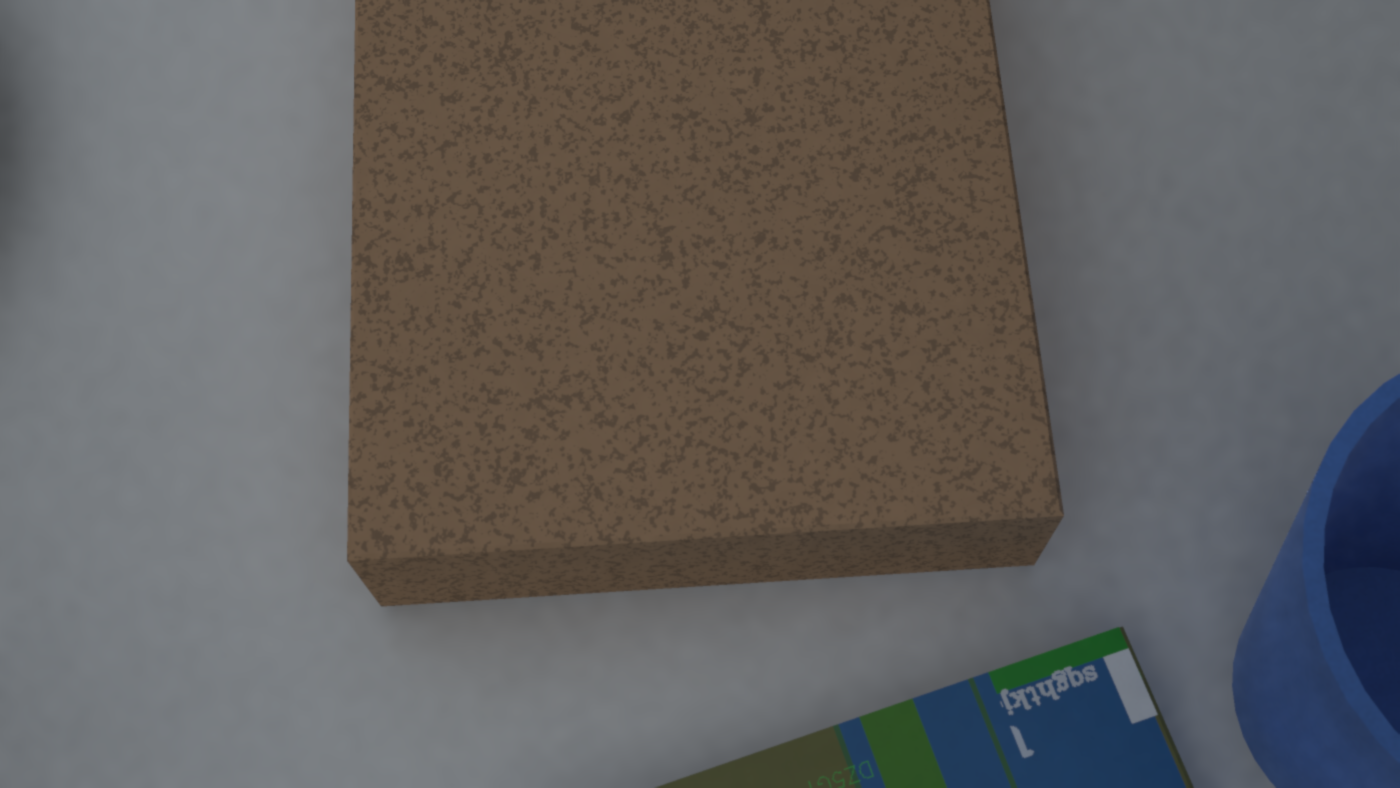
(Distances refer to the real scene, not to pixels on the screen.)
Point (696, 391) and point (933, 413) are 4.2 centimetres apart.
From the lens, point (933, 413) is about 30.4 centimetres away.
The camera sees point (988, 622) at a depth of 32.4 centimetres.
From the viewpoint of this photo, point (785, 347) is 30.9 centimetres away.
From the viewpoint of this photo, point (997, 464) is 30.0 centimetres away.
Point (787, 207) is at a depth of 31.9 centimetres.
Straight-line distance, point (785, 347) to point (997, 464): 4.3 centimetres.
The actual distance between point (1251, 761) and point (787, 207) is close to 13.2 centimetres.
